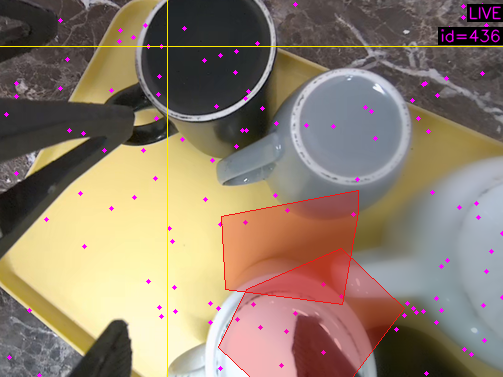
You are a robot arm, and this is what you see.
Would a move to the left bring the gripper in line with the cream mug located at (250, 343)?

no

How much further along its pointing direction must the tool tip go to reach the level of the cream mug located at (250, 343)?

1.4 in

